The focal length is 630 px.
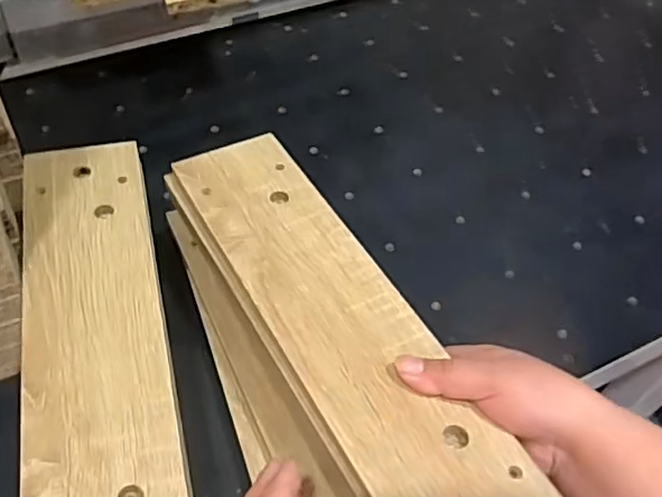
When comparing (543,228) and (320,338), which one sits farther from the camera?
(543,228)

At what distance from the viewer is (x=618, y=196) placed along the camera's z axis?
2.241 feet

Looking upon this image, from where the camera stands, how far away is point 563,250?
2.046ft

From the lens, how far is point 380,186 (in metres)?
0.66

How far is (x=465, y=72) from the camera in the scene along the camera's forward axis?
81.0cm

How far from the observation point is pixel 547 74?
0.81 metres

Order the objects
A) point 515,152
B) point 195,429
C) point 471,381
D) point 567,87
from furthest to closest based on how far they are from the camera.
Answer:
point 567,87, point 515,152, point 195,429, point 471,381

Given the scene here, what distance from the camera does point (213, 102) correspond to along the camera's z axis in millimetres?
733

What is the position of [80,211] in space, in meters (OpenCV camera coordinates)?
(-0.191, -0.028, 0.469)

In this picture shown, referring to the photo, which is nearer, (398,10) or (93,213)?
(93,213)

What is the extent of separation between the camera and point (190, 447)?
1.452 feet

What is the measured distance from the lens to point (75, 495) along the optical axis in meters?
0.33

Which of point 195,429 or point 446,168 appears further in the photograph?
point 446,168

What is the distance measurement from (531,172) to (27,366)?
1.719ft

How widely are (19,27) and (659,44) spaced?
2.565 ft

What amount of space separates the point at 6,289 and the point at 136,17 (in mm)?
443

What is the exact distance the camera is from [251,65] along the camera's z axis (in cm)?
77.5

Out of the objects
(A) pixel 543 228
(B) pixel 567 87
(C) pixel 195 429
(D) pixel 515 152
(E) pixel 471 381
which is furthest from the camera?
(B) pixel 567 87

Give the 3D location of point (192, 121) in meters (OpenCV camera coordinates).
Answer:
(-0.155, -0.139, 0.698)

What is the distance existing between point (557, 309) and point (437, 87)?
330 mm

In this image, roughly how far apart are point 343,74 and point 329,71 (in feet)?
0.06

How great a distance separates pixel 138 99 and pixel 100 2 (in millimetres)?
126

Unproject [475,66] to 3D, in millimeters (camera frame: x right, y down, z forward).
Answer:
(176, -224, 819)
